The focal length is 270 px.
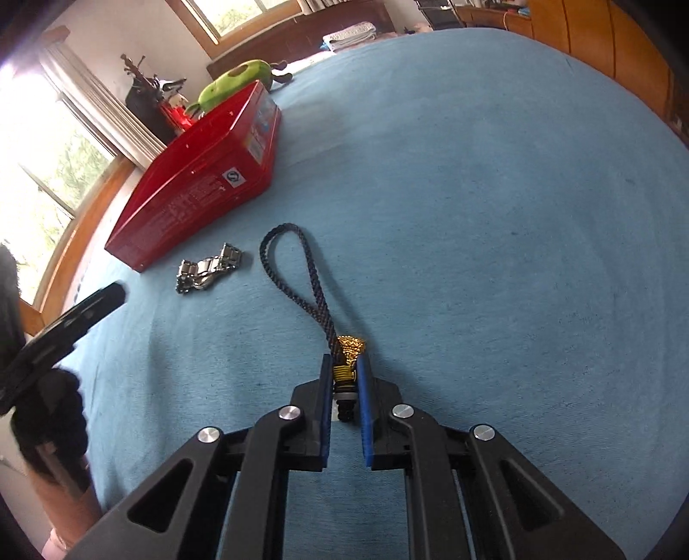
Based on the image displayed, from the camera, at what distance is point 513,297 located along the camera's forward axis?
0.363ft

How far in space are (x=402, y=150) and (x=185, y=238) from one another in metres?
0.242

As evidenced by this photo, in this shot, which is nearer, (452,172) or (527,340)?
(527,340)

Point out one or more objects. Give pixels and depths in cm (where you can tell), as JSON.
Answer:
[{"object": "blue cloth", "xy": [495, 194], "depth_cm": 13.7}, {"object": "red box", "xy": [194, 185], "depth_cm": 20.4}, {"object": "dark braided cord charm", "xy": [297, 276]}]

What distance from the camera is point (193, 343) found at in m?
0.179

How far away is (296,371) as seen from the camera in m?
0.138

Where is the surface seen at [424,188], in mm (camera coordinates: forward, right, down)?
(158, 53, -69)

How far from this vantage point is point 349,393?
107 millimetres

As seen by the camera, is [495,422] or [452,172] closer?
[495,422]

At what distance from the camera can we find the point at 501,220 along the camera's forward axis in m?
0.129

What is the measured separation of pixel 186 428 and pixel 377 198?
0.698ft

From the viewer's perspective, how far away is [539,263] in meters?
0.111

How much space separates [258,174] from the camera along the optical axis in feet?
0.710

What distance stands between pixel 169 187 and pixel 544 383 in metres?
0.311

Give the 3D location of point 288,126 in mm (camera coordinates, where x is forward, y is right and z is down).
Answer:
(286, -71, -215)

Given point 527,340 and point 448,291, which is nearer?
point 527,340

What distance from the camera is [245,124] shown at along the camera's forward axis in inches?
7.96

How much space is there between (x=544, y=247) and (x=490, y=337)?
2.44 inches
